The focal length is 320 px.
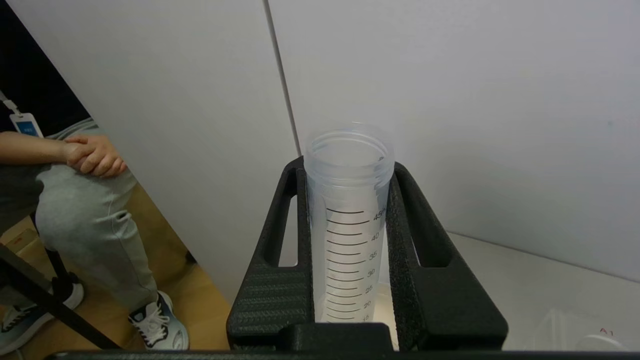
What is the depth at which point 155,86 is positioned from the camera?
0.388 meters

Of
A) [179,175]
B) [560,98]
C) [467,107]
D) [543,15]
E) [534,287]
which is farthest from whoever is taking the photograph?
[179,175]

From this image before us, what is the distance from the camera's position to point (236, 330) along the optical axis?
65mm

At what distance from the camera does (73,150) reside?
2.450 feet

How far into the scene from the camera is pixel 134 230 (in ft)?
2.800

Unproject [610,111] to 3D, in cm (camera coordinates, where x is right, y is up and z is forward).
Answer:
(17.7, 4.0, 19.3)

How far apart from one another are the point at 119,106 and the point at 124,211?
0.461 metres

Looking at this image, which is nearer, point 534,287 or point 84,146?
point 534,287

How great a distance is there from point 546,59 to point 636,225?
0.151 meters

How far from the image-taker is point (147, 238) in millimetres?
1423

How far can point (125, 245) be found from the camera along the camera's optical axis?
0.805 metres

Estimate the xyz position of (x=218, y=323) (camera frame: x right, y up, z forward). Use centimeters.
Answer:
(-33.2, -49.3, 108.7)

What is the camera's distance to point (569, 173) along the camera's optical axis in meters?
0.230

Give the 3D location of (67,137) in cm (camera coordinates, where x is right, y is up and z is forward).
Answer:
(-60.9, 9.8, 78.2)

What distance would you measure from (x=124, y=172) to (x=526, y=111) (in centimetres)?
91.1

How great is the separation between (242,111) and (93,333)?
95.1 centimetres

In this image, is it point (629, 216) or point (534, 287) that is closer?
point (629, 216)

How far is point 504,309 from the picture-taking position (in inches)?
10.52

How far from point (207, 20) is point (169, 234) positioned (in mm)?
1328

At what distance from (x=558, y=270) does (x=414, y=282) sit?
28.9 cm

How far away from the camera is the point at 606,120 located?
0.647ft

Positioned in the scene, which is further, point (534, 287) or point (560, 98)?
point (534, 287)

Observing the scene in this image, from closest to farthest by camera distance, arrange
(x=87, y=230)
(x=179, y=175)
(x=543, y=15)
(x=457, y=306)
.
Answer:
(x=457, y=306)
(x=543, y=15)
(x=179, y=175)
(x=87, y=230)
